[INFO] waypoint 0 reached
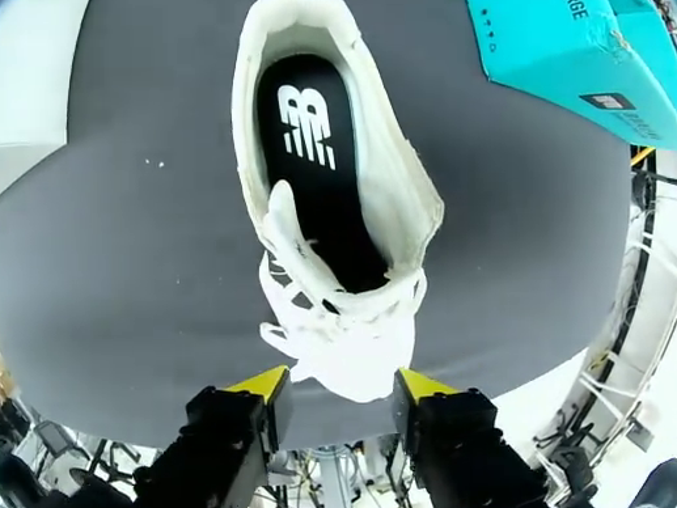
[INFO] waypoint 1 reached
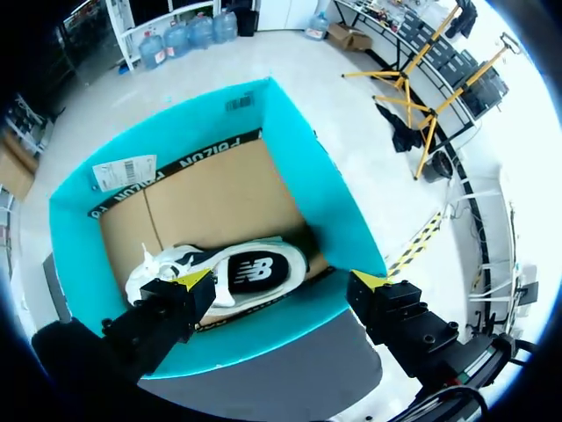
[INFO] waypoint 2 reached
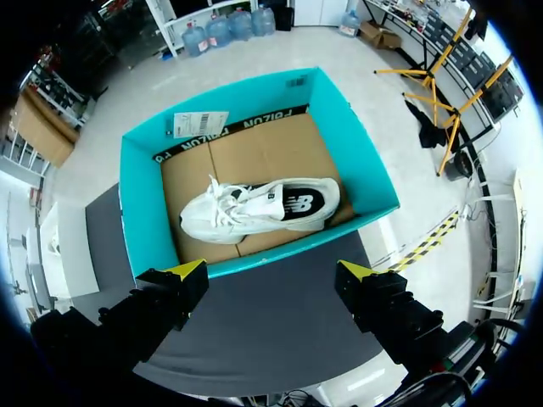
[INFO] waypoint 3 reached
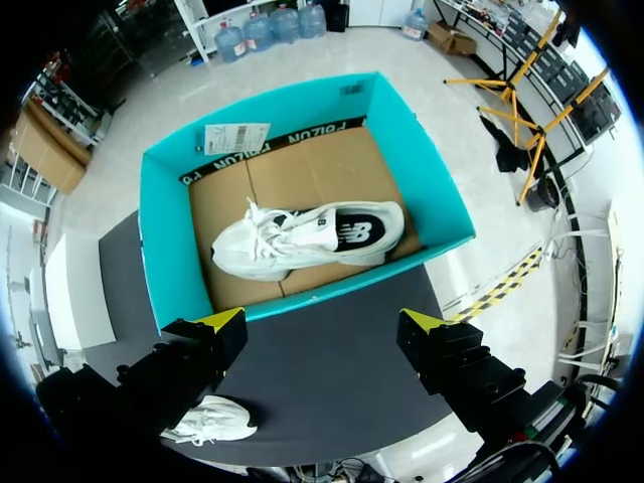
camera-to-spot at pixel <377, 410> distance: 11.8 inches
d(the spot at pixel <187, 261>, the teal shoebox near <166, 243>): 2.3 inches
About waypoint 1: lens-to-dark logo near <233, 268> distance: 9.7 inches
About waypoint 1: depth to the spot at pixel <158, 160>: 9.4 inches
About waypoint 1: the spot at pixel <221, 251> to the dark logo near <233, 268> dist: 2.1 inches
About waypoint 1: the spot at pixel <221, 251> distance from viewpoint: 8.1 inches
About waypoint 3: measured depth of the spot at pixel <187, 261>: 12.1 inches
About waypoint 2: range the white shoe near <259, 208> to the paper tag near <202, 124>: 8.6 inches
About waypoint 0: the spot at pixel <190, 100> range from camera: 6.8 inches
